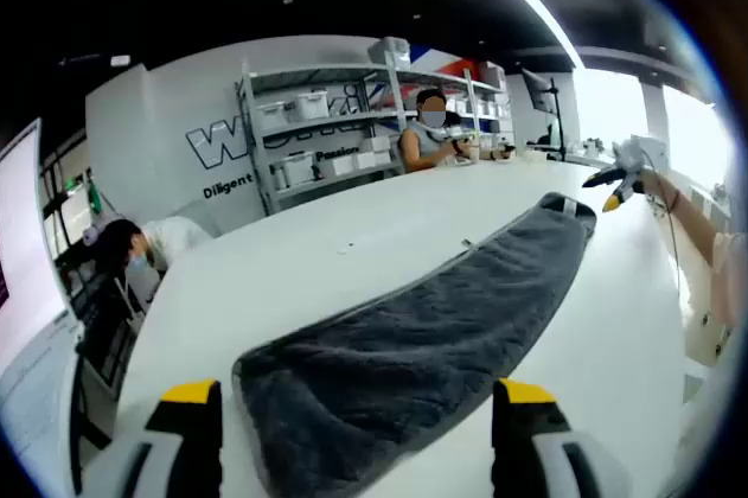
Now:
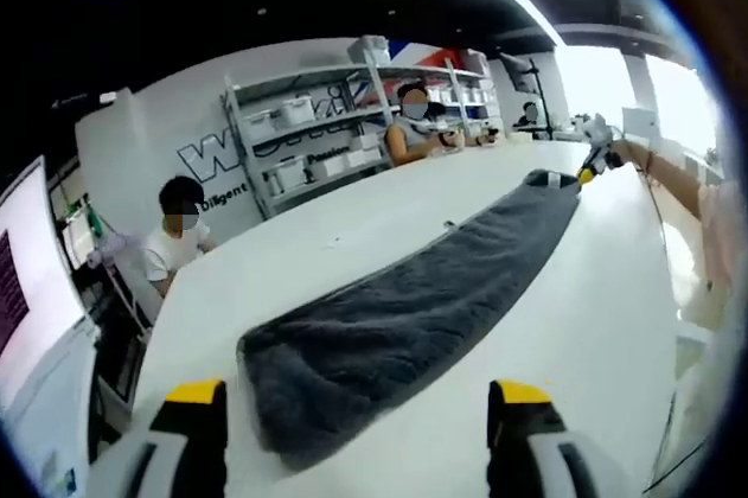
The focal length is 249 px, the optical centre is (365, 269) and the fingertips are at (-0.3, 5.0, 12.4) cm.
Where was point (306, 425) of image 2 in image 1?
[319, 473]
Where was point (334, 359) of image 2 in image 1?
[352, 397]
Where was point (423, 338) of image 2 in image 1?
[456, 378]
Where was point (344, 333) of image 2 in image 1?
[364, 365]
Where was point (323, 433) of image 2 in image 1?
[339, 482]
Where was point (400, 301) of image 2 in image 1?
[421, 330]
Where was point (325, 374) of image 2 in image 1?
[341, 414]
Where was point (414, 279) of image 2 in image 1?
[435, 303]
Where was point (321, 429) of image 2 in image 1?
[338, 478]
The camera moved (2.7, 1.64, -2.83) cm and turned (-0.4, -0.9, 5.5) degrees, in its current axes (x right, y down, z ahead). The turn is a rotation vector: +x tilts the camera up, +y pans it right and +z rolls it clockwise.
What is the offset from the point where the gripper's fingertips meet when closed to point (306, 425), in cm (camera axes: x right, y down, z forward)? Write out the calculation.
In image 1: (319, 473)
Lens distortion: too large to triangulate
Depth ~ 14.0 cm
Right of the camera ~ -4.0 cm
Down from the camera ~ 10.5 cm
From the fingertips = (right, down, depth) - fingertips = (-4.0, 10.5, 14.0) - (-0.3, 5.0, 12.4) = (-3.7, 5.5, 1.6) cm
Between the fingers? no
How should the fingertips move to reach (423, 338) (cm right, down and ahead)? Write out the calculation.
In image 1: (456, 378)
Lens distortion: too large to triangulate
Depth ~ 18.8 cm
Right of the camera ~ 4.6 cm
Down from the camera ~ 5.5 cm
From the fingertips = (right, down, depth) - fingertips = (4.6, 5.5, 18.8) - (-0.3, 5.0, 12.4) = (4.9, 0.5, 6.4) cm
Between the fingers? no
